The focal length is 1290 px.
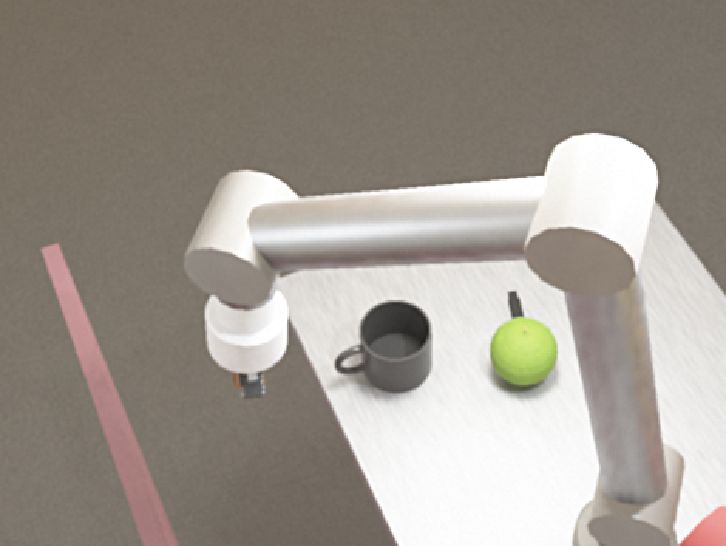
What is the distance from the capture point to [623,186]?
3.177 feet

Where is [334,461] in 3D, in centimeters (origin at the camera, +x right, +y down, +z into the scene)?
(-5.5, 36.1, 247.2)

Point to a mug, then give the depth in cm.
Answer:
[393, 341], 161.7 cm

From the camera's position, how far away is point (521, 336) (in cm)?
152.7

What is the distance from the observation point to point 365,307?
1654mm

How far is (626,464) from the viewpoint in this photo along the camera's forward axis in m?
1.23

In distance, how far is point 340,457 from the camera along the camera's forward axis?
2477 mm

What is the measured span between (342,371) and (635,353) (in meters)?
0.53

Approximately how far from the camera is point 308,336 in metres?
1.63

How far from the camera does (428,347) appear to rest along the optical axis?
1.54m

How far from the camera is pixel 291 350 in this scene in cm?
262.3

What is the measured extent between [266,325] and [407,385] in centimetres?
33.9

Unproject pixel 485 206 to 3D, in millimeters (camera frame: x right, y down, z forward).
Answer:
(97, -53, 1019)
